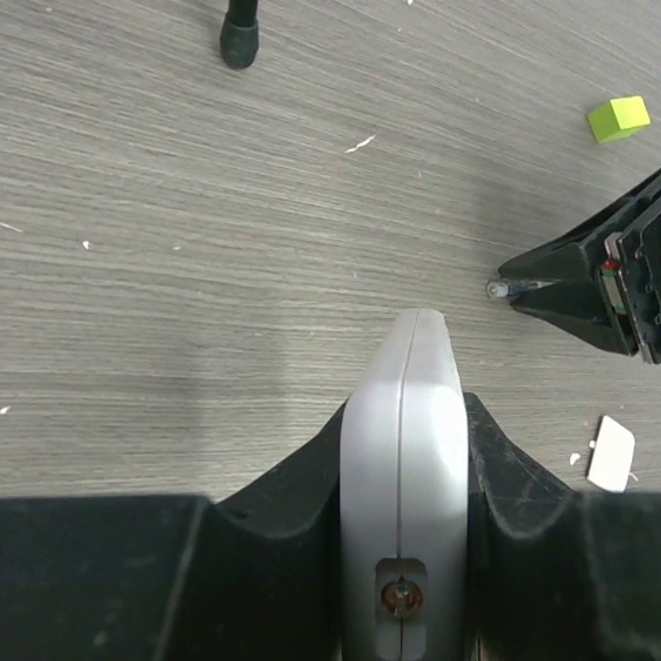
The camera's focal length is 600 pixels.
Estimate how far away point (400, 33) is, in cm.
38.1
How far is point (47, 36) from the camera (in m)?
0.255
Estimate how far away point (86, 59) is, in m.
0.262
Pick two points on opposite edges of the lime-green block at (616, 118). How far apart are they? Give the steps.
True size ≈ 5.0 cm
Edge pixels: (591, 129), (645, 107)
Size in the image = √((645 − 591)² + (129 − 107)²) = 58 px
